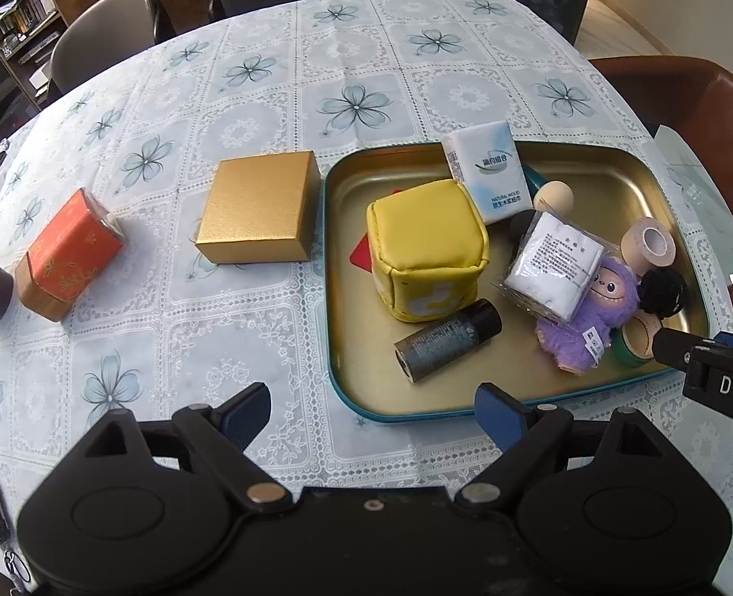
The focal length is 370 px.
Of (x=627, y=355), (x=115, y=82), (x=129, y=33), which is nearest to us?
(x=627, y=355)

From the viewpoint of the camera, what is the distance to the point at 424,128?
332mm

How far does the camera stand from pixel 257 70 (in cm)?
40.4

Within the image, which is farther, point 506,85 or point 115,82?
point 115,82

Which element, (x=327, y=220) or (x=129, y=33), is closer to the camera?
(x=327, y=220)

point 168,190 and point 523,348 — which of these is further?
point 168,190

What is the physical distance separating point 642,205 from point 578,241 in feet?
0.511

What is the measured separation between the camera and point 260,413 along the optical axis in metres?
0.130

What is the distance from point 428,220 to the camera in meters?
0.206

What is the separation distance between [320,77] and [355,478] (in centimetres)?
41.8

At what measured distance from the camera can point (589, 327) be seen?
0.700 ft

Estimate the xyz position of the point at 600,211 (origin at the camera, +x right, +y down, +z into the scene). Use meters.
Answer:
(0.214, -0.080, 0.280)

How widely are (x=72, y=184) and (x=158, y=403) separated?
0.361 m

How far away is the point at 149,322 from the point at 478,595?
0.318m

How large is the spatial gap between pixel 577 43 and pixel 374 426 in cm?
250.0

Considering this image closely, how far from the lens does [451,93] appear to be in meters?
0.352

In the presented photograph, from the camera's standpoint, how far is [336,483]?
0.732 feet

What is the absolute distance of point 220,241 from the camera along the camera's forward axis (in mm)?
260

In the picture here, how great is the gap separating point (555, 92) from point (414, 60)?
7.02 inches

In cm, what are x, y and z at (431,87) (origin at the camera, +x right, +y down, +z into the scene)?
(7.2, -23.7, 35.9)

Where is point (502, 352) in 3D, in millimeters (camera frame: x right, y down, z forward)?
(96, 38, 245)

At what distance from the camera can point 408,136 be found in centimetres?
32.9

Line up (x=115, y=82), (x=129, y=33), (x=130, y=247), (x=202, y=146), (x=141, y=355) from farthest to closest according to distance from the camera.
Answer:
(x=129, y=33)
(x=115, y=82)
(x=202, y=146)
(x=130, y=247)
(x=141, y=355)
